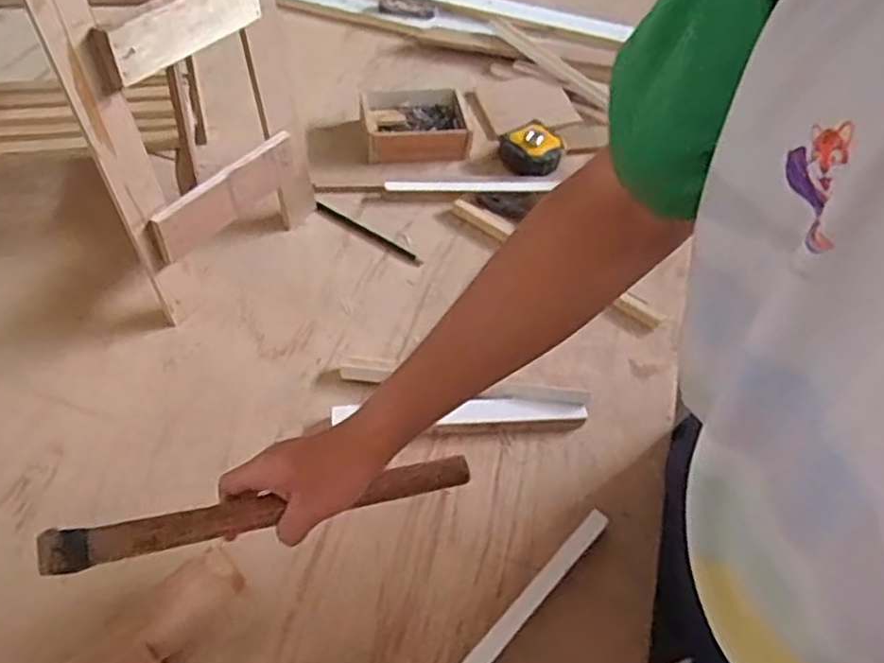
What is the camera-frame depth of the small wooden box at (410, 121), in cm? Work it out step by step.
Edges: (364, 130), (471, 125)
Physical span across the line of sight ≈ 14.9 cm
Span in the image = √((471 − 364)² + (130 − 125)²) = 107 px
Focal length ≈ 700 px
Depth = focal length × physical span / span in the image = 700 × 14.9 / 107 = 97.5 cm
